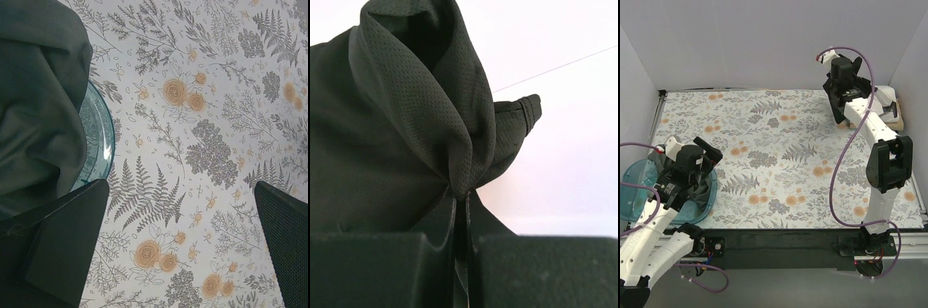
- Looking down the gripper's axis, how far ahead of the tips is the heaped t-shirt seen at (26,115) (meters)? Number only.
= 0.082
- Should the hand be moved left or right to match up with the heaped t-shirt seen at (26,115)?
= left
